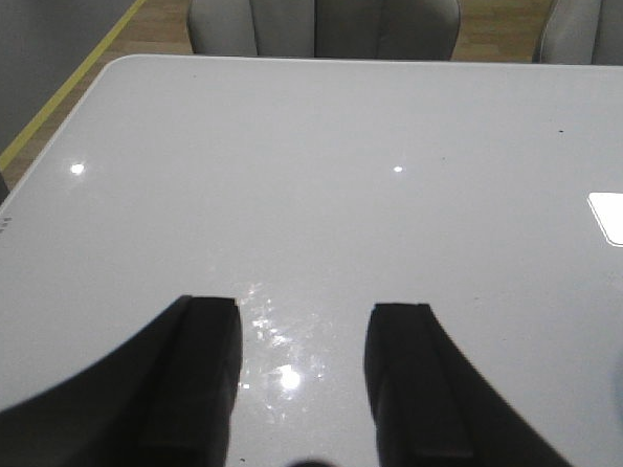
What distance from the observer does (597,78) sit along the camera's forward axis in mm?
727

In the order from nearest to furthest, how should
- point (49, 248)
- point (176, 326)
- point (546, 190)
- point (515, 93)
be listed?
1. point (176, 326)
2. point (49, 248)
3. point (546, 190)
4. point (515, 93)

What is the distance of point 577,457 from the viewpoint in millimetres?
354

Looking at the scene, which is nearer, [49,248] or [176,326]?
[176,326]

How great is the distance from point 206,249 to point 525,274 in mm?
294

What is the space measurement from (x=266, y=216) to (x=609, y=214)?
348mm

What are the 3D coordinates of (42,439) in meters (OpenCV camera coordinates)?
(-0.033, 0.025, 0.064)

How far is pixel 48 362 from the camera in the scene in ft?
1.328

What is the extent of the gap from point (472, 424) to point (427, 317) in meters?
0.033

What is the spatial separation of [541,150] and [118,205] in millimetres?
481

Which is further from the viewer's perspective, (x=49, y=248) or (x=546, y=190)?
(x=546, y=190)

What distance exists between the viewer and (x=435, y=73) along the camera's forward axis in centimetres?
74.0

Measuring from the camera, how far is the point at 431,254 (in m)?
0.485

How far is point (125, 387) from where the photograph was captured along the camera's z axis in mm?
77

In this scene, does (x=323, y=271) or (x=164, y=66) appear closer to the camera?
(x=323, y=271)

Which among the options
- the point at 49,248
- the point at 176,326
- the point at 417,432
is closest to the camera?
the point at 417,432

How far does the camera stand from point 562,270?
1.544 ft

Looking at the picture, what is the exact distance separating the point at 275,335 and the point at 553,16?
2.369 ft

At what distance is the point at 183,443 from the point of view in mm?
75

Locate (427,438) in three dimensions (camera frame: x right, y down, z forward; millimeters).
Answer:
(17, 29, 75)

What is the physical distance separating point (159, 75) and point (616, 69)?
2.166 ft

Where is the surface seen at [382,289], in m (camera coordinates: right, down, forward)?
(0.063, 0.049, 0.455)

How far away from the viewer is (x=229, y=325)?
0.344 ft
